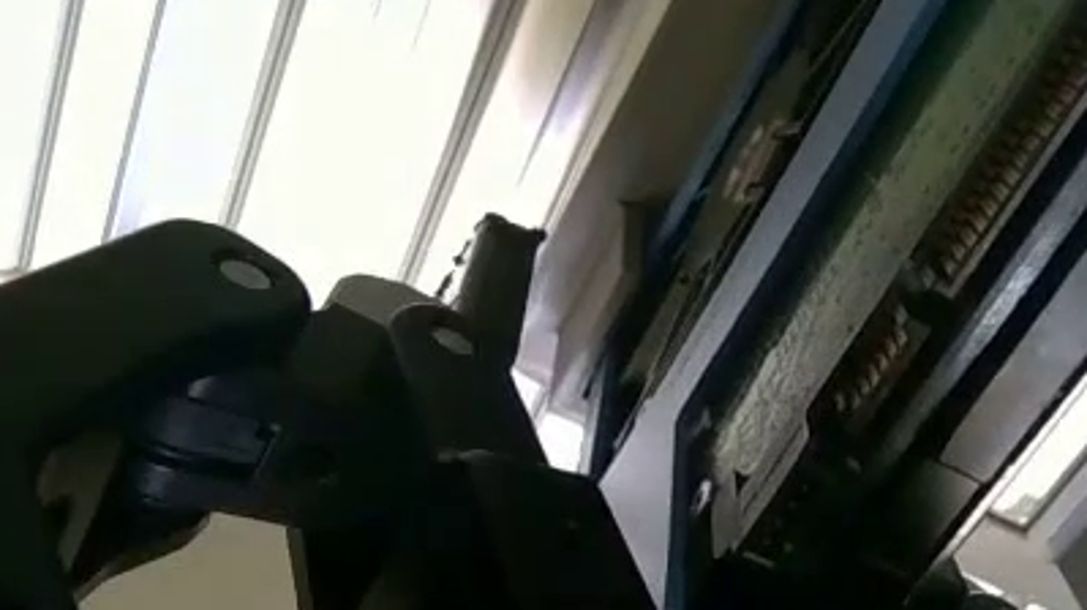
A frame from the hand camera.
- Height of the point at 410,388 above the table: 134 mm
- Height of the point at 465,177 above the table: 0 mm
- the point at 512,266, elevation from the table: 99 mm
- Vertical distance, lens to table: 222 mm
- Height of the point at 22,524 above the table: 168 mm
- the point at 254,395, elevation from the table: 141 mm
